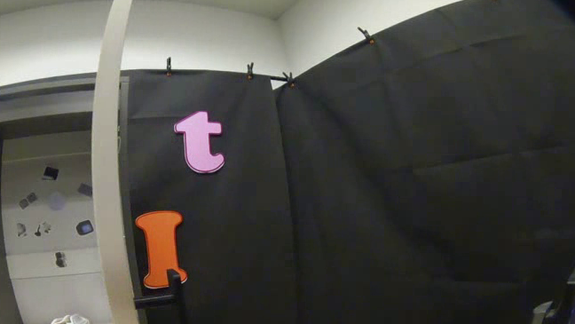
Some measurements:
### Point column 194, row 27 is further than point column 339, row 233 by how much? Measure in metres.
0.36 m

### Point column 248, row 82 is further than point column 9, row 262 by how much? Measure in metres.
0.92 m

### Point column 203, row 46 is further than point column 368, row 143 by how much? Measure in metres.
0.40 m

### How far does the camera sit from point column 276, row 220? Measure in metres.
1.21 m

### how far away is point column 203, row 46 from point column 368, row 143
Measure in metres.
1.03 m

